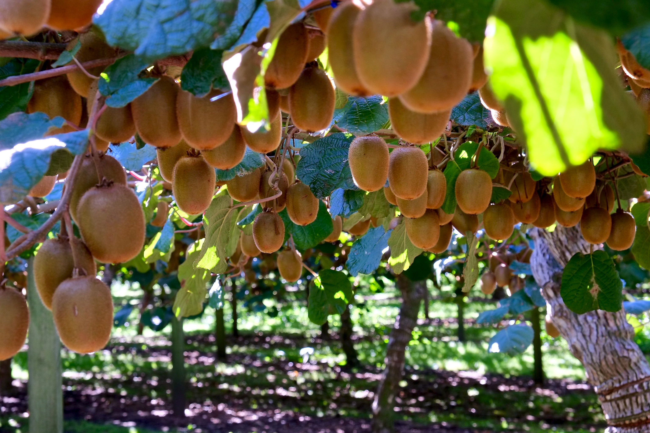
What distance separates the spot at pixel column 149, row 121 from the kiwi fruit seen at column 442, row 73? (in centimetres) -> 28.6 centimetres
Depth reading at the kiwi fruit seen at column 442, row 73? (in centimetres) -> 56.1 centimetres
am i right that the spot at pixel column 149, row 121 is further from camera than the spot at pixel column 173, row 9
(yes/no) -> Yes
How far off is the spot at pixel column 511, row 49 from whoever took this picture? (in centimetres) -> 47.6 centimetres
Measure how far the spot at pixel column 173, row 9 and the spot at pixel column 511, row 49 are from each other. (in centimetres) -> 26.8 centimetres
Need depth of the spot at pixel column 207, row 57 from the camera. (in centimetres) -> 65.8 centimetres
